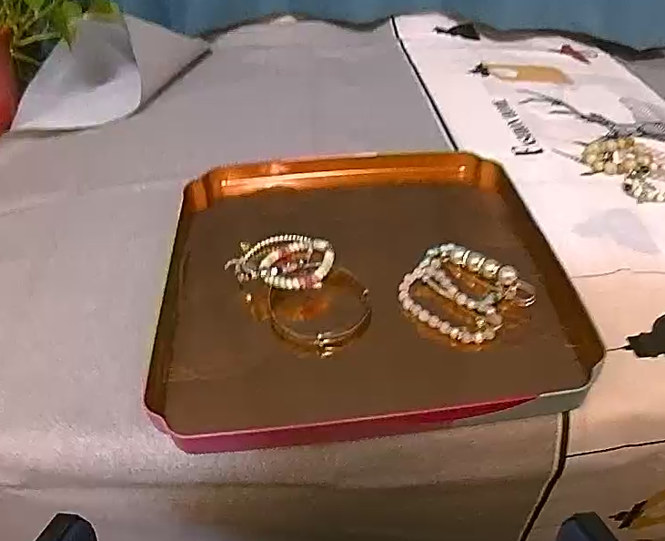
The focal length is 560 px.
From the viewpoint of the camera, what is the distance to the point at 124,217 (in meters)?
0.436

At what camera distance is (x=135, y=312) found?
1.142 ft

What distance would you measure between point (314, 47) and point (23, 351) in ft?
1.826

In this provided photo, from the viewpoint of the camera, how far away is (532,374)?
0.955 ft

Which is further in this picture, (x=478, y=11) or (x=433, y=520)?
(x=478, y=11)

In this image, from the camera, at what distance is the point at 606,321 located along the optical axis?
1.044ft

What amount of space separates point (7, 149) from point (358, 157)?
41.9cm

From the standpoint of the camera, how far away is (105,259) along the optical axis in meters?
0.395

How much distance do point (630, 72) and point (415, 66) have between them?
0.310 metres

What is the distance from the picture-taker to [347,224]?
40.6cm

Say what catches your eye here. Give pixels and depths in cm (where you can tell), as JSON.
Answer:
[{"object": "printed white runner", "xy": [647, 229], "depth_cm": 38.9}, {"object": "gold bangle", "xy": [321, 313]}, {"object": "grey cloth", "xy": [30, 248], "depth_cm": 42.0}, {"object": "worktop", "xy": [39, 321], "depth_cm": 35.0}]

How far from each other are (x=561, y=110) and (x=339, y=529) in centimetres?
47.6

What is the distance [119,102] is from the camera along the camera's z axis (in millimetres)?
607

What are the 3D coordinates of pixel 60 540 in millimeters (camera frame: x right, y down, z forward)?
(-51, 49, 87)

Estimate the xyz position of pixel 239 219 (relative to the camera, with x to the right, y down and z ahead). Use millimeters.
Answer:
(-70, -39, 421)

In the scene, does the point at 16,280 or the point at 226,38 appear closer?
the point at 16,280

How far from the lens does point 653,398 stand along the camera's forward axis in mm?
272

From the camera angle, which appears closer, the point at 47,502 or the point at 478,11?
the point at 47,502
